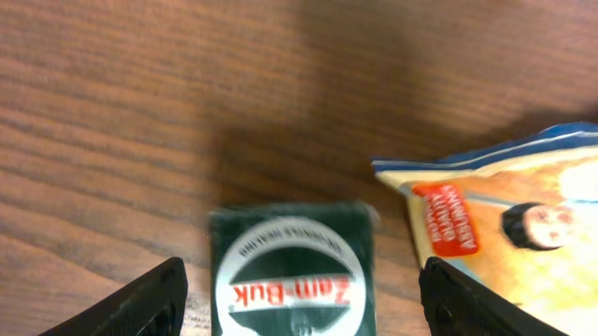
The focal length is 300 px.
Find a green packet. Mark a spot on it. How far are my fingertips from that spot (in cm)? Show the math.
Where the fingertips would meet: pixel (297, 275), depth ~ 9.5 cm
Green packet: pixel (293, 258), depth ~ 11.4 cm
Forward = object depth - fingertip depth = 11.4 - 9.5 = 1.9 cm
Right of the fingertips ~ -0.2 cm
Down from the fingertips ~ 0.0 cm
Total distance = sqrt(forward**2 + right**2 + down**2) = sqrt(1.9**2 + (-0.2)**2 + 0.0**2) = 1.9 cm
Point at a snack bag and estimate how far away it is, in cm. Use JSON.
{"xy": [503, 199], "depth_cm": 10.8}
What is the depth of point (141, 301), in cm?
7.4
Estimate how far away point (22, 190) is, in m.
0.13
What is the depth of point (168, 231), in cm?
13.7
